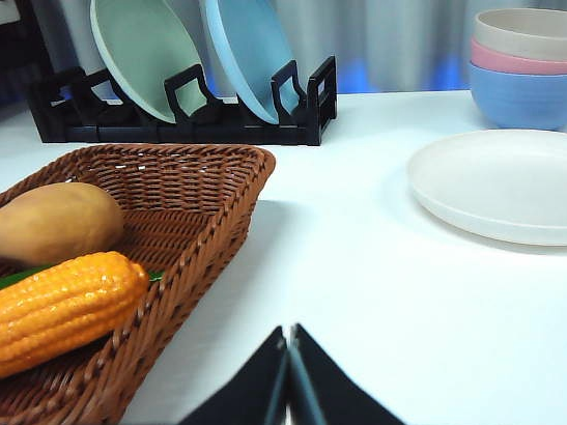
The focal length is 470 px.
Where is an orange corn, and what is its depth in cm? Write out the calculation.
Pixel: (75, 301)
Edge pixels: (24, 279), (57, 354)
Size in pixels = √((57 - 24)² + (354 - 279)²) = 82 px
Real size ≈ 4.4 cm
Depth = focal length × real size / size in pixels = 470 × 4.4 / 82 = 25.2 cm
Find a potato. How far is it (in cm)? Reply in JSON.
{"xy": [60, 222], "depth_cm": 30.3}
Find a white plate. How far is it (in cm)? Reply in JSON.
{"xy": [535, 187], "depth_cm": 41.1}
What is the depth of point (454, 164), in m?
0.452
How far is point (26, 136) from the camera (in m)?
0.680
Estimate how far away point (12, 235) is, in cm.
29.4
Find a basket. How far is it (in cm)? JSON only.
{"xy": [188, 197], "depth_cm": 40.3}
